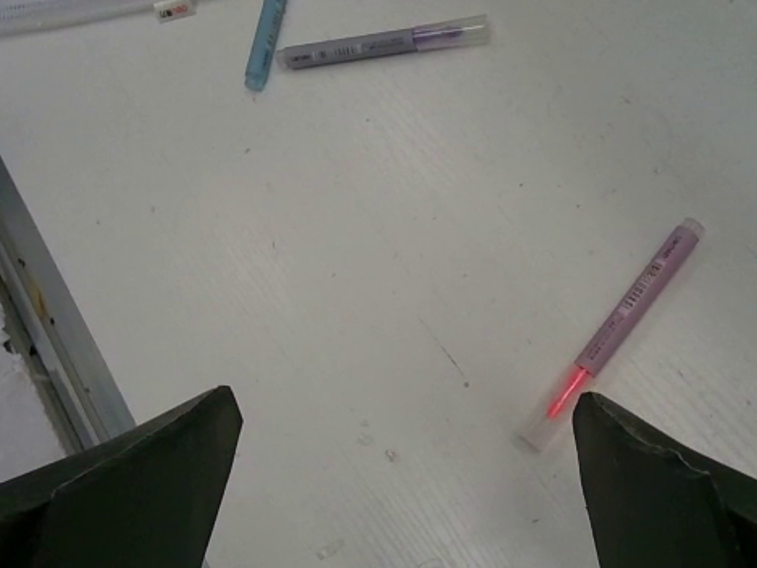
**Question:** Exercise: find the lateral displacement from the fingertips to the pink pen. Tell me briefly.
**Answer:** My estimate is 8.5 cm right.

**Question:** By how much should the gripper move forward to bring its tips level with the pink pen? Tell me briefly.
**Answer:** 9.0 cm forward.

